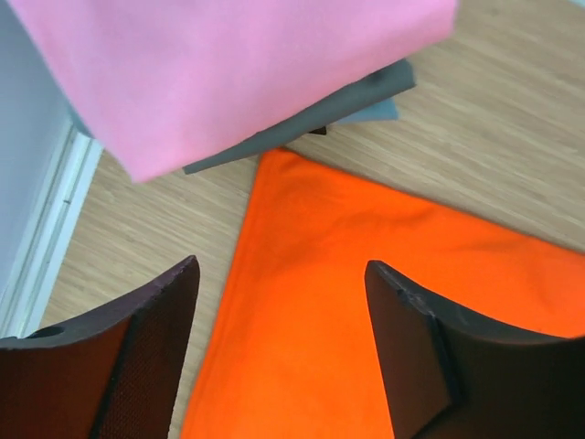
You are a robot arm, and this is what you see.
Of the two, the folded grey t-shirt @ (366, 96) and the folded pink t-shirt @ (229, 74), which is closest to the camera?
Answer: The folded pink t-shirt.
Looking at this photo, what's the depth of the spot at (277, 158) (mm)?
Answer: ~326 millimeters.
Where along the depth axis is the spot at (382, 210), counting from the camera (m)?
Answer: ~0.323 meters.
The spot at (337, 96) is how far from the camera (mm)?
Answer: ~237 millimeters.
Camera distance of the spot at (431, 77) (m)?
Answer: ~0.307 meters.
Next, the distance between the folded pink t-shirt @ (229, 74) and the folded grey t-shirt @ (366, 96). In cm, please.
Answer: ~9.2 centimeters.
